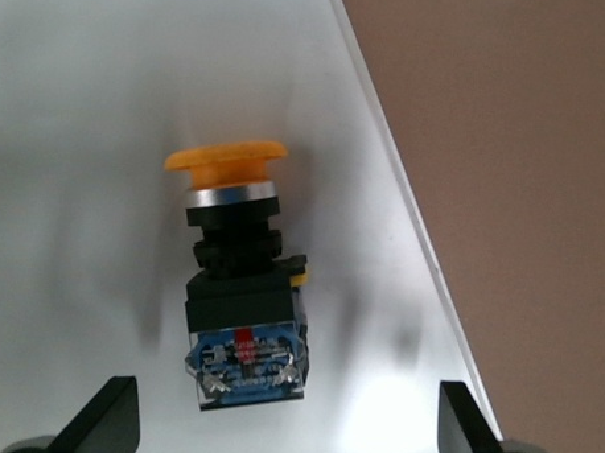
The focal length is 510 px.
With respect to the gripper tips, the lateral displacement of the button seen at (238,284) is 0.6 in left.
